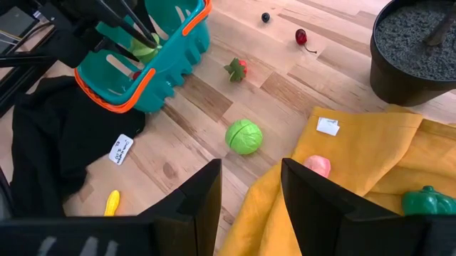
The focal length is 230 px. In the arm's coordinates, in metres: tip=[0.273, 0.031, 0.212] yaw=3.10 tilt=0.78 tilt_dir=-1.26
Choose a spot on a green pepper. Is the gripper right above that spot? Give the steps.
Green pepper: at (423, 202)
Where the gripper would land: (294, 199)
Error right in the picture ≈ 0.133 m
Error up in the picture ≈ -0.007 m
Picture right, in the arm's axes = (cos(yaw), sin(yaw)) = (cos(3.10), sin(3.10)) = (-0.999, 0.042)
Picture up, in the arm's axes = (-sin(yaw), cos(yaw)) = (-0.042, -0.999)
Move = error right × picture right + error up × picture up = 0.133 × (-0.999, 0.042) + (-0.007) × (-0.042, -0.999) = (-0.133, 0.013) m
New position = tip + move = (0.273, 0.031) + (-0.133, 0.013) = (0.140, 0.044) m
Length of the move = √((-0.133)² + 0.013²) = 0.134 m
Lined up (within 0.02 m)? 0.134 ≥ 0.02, so no
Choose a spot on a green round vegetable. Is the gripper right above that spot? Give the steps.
Green round vegetable: at (244, 135)
Where the gripper would land: (294, 199)
Error right in the picture ≈ -0.055 m
Error up in the picture ≈ 0.082 m
Picture right, in the arm's axes = (cos(yaw), sin(yaw)) = (cos(3.10), sin(3.10)) = (-0.999, 0.042)
Picture up, in the arm's axes = (-sin(yaw), cos(yaw)) = (-0.042, -0.999)
Move = error right × picture right + error up × picture up = -0.055 × (-0.999, 0.042) + 0.082 × (-0.042, -0.999) = (0.052, -0.084) m
New position = tip + move = (0.273, 0.031) + (0.052, -0.084) = (0.325, -0.053) m
Length of the move = √(0.052² + (-0.084)²) = 0.099 m
Lined up (within 0.02 m)? 0.099 ≥ 0.02, so no
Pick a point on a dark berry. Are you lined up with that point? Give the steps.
Dark berry: at (265, 17)
Where the gripper would land: (294, 199)
Error right in the picture ≈ -0.022 m
Error up in the picture ≈ 0.316 m
Picture right, in the arm's axes = (cos(yaw), sin(yaw)) = (cos(3.10), sin(3.10)) = (-0.999, 0.042)
Picture up, in the arm's axes = (-sin(yaw), cos(yaw)) = (-0.042, -0.999)
Move = error right × picture right + error up × picture up = -0.022 × (-0.999, 0.042) + 0.316 × (-0.042, -0.999) = (0.009, -0.317) m
New position = tip + move = (0.273, 0.031) + (0.009, -0.317) = (0.282, -0.286) m
Length of the move = √(0.009² + (-0.317)²) = 0.317 m
Lined up (within 0.02 m)? 0.317 ≥ 0.02, so no
